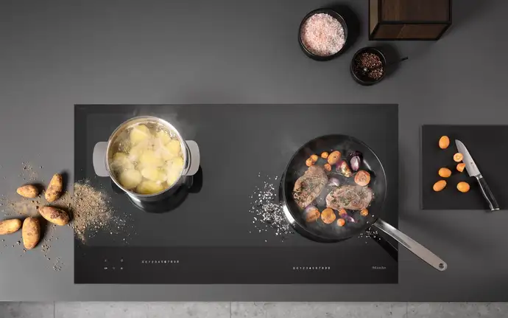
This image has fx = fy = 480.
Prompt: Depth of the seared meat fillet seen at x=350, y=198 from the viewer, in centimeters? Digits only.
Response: 132.9

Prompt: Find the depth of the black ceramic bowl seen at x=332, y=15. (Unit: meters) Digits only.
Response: 1.358

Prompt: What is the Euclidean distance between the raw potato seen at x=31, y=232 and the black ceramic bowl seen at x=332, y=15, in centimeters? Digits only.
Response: 105.3

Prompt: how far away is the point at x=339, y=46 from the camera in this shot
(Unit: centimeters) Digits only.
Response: 135.1

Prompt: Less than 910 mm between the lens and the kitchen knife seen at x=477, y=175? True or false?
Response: false

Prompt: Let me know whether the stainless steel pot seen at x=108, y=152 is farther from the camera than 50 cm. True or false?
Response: true

